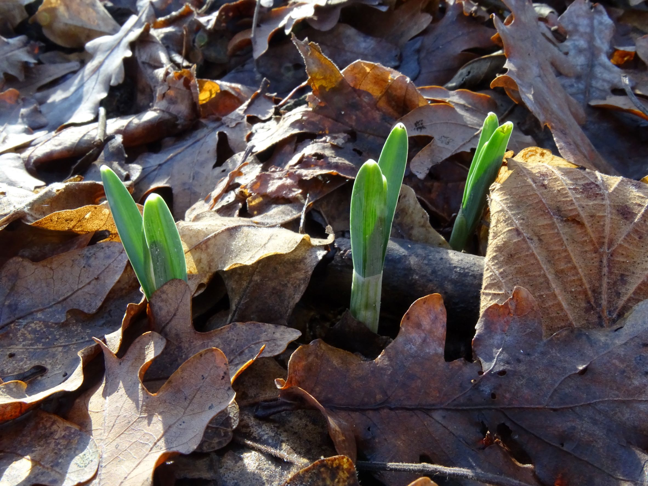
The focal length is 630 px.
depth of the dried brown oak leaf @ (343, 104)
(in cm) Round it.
Approximately 24 cm.
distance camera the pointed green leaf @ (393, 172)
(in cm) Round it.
Maybe 17 cm.
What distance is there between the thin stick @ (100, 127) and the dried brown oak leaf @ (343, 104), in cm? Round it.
About 11 cm apart.
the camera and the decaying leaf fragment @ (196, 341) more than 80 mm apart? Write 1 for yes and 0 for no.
1
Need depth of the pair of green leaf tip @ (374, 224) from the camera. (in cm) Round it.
Its depth is about 17 cm.
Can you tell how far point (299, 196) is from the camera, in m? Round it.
Point (299, 196) sits about 0.22 m away.
